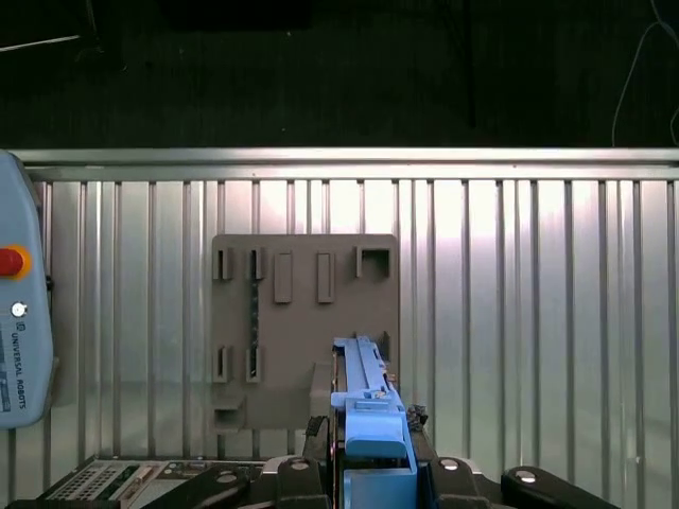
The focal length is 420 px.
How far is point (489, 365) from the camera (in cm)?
47.4
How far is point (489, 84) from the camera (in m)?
1.307
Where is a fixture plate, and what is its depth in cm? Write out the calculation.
Pixel: (306, 317)
Opposite edges: (303, 235), (303, 427)
Size in the image = 427 - 235 = 192 px
Real size ~ 21.4 cm
Distance = focal length * real size / size in the image = 420 * 21.4 / 192 = 46.8 cm
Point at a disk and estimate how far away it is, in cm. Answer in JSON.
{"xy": [364, 386], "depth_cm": 17.4}
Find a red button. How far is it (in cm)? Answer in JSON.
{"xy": [11, 262], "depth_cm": 41.6}
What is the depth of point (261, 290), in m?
0.464
